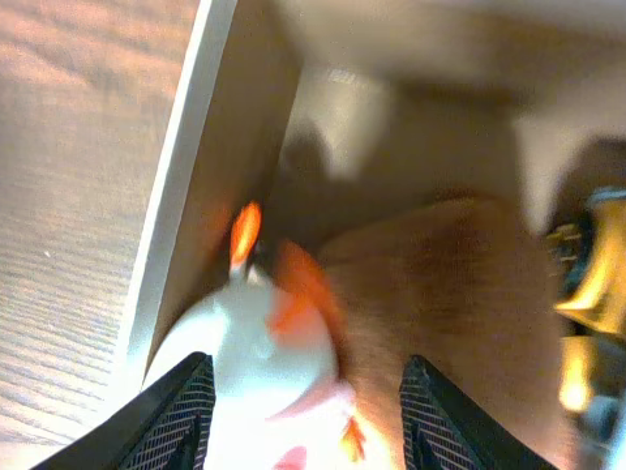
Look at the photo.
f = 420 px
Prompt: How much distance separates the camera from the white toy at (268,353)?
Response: 10.9 centimetres

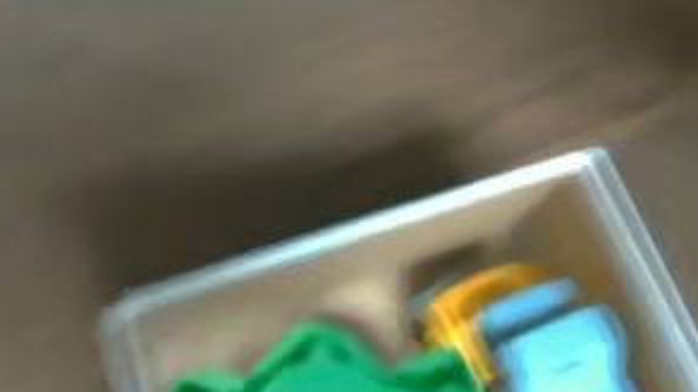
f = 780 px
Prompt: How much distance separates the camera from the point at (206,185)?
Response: 37.6 centimetres

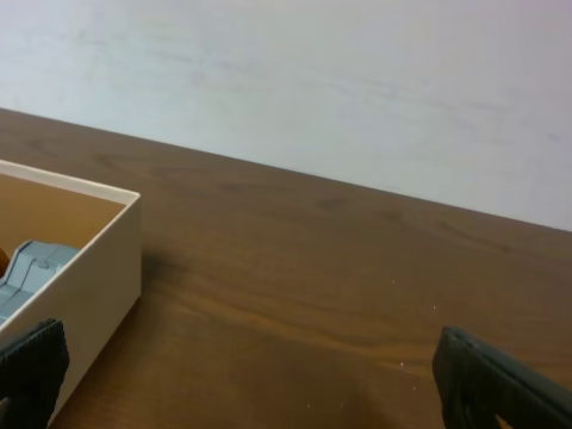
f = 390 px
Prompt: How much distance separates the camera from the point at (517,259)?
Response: 51.5 centimetres

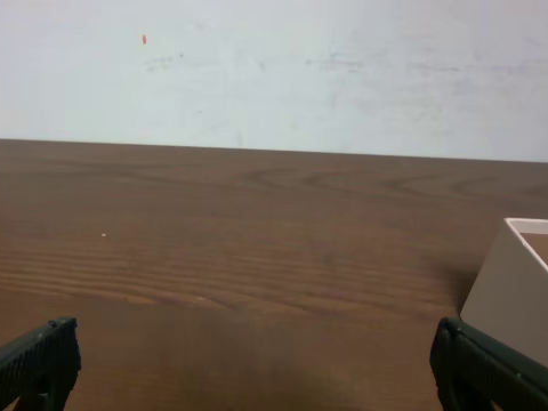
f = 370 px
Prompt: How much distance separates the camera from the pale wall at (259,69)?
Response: 55.5 centimetres

